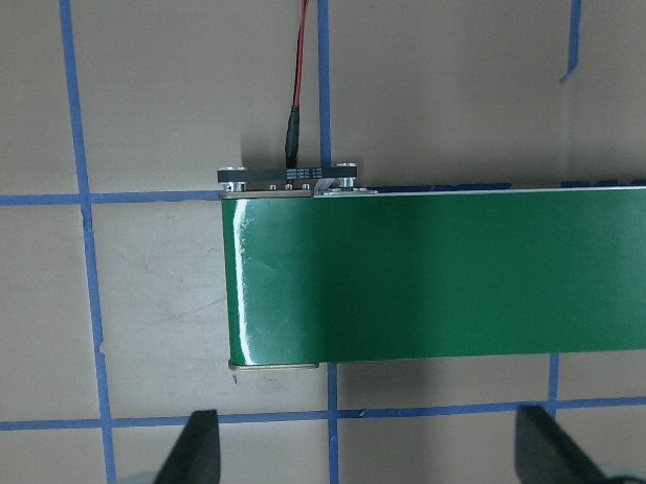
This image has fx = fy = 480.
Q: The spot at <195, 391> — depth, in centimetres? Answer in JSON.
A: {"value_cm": 52}
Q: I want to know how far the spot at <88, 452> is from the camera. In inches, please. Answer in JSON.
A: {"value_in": 21}
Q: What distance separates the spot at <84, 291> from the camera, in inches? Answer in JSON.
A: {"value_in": 19}
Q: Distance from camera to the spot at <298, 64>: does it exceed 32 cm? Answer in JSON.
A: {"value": true}
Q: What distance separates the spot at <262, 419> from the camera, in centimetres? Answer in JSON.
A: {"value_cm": 52}
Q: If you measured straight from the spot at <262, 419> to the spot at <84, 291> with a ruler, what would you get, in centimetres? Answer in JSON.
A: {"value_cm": 23}
